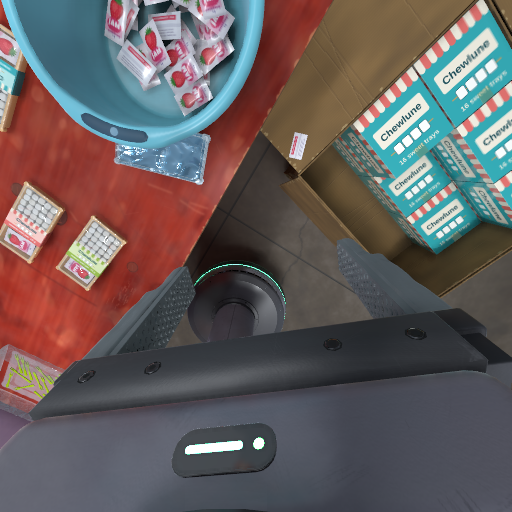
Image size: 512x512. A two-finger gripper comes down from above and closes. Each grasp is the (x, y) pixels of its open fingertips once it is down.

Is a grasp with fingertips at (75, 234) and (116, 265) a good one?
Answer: Yes

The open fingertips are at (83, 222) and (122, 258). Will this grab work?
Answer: Yes

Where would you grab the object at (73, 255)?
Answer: [[73, 237], [114, 268]]

